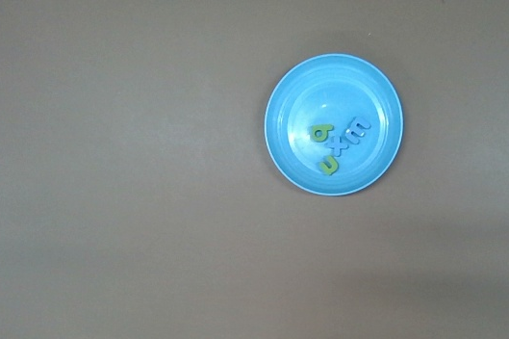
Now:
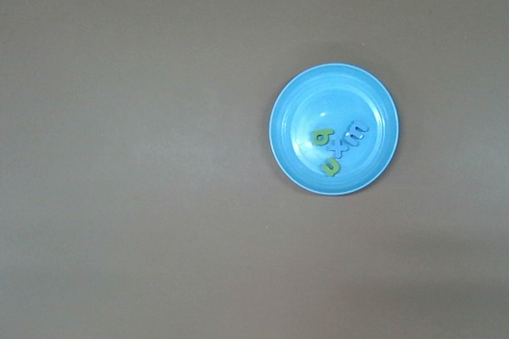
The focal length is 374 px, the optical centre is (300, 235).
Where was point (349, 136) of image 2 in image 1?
[350, 133]
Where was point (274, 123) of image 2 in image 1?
[270, 116]
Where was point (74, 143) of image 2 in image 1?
[56, 128]
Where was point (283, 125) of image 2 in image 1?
[279, 118]
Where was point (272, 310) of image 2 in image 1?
[262, 312]
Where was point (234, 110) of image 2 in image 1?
[228, 99]
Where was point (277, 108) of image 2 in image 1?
[274, 100]
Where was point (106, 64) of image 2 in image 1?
[90, 43]
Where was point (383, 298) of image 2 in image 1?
[377, 303]
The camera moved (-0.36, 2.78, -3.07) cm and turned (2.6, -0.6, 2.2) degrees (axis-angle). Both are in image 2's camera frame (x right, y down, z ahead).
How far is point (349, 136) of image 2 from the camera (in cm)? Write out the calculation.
Same point in image 1: (350, 133)
Lens distortion: small
Without the rotation = (350, 133) rotated by (-2.6, 0.6, -2.2) degrees = (350, 149)
Shift in y = 149 − 136 = 13 px
Pixels from centre = 149 − 235 = -86 px
Depth = (focal length × move down − pixels from centre × move ahead) / shift = (374 × 2.78 − (-86) × (-3.07)) / 13 = (1039.72 − 264.02) / 13 = 775.7 / 13 = 59.7 cm
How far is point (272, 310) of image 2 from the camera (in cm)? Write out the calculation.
Same point in image 1: (262, 312)
Lens distortion: small
Without the rotation = (262, 312) rotated by (-2.6, 0.6, -2.2) degrees = (269, 331)
Shift in y = 331 − 310 = 21 px
Pixels from centre = 331 − 235 = 96 px
Depth = (focal length × move down − pixels from centre × move ahead) / shift = (374 × 2.78 − 96 × (-3.07)) / 21 = (1039.72 − (-294.72)) / 21 = 1334.44 / 21 = 63.5 cm
